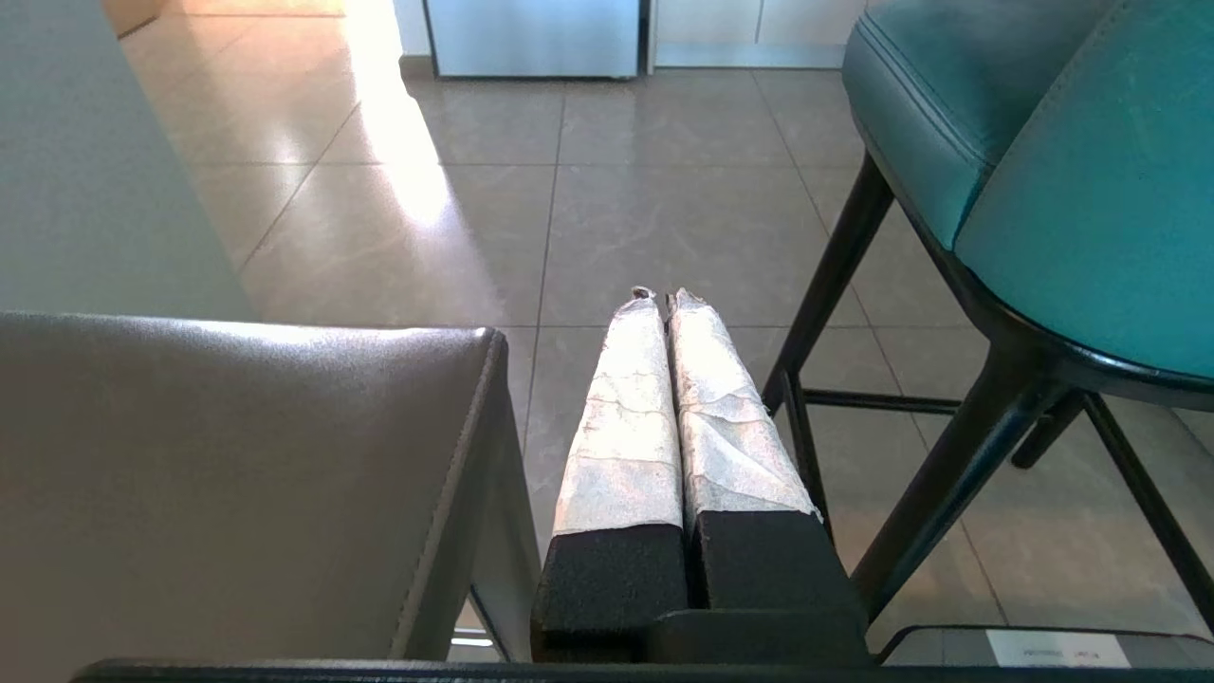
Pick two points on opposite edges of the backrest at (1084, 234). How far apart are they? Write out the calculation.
True size ≈ 13.8 cm
Edges: (1084, 44), (1084, 344)
Size in the image = 344 - 44 = 300 px
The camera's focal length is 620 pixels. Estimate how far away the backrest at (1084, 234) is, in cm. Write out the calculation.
Depth = focal length · true size / size in the image = 620 · 13.8 / 300 = 28.5 cm
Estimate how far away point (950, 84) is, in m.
0.375
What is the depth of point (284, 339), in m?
0.253
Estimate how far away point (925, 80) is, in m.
0.394
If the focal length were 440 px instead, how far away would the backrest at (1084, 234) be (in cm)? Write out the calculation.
Depth = focal length · true size / size in the image = 440 · 13.8 / 300 = 20.2 cm
